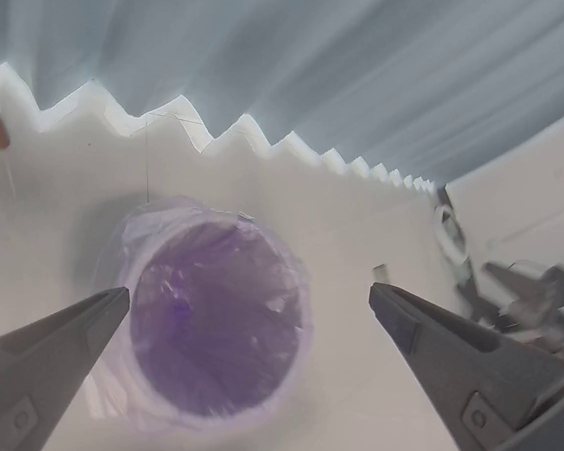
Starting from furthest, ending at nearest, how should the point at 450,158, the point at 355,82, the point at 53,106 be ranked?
the point at 450,158 → the point at 355,82 → the point at 53,106

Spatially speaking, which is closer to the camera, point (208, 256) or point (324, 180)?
point (208, 256)

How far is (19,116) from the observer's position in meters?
0.294

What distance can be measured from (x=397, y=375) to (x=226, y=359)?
84.6 centimetres

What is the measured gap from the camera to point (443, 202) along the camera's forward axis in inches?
79.03

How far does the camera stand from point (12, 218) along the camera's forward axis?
0.918ft

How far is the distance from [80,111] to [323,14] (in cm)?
49.9

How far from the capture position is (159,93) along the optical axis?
0.415 metres

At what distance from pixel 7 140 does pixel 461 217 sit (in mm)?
2517

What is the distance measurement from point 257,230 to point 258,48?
13.38 inches

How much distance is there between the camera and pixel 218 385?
266 millimetres

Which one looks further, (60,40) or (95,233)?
(95,233)

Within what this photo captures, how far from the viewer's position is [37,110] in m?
0.321

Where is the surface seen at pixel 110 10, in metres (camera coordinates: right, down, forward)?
(-0.267, -0.327, 0.256)

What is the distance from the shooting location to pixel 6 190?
0.902 feet

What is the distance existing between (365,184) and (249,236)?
0.925 metres

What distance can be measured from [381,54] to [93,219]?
2.177 ft

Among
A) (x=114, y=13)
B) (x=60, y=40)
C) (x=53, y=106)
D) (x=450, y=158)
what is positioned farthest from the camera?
(x=450, y=158)

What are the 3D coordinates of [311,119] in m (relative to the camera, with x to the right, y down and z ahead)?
(0.090, -0.298, 0.698)

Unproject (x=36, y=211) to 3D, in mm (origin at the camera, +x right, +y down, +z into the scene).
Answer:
(-393, 0, 309)

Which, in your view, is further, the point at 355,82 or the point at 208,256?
the point at 355,82

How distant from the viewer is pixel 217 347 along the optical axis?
1.083ft

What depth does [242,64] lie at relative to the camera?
1.419 feet
